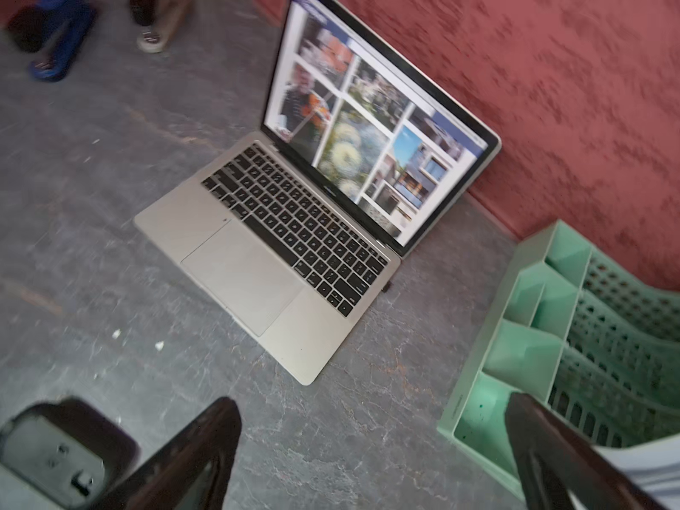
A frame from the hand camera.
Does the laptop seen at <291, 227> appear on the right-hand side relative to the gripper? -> No
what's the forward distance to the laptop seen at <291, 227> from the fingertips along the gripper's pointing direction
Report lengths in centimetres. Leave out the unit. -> 32.9
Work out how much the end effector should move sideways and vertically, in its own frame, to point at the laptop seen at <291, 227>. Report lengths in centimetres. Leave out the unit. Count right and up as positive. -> [-12.0, -7.3]
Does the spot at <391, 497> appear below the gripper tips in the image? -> Yes
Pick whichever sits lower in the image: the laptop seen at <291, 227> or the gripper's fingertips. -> The gripper's fingertips
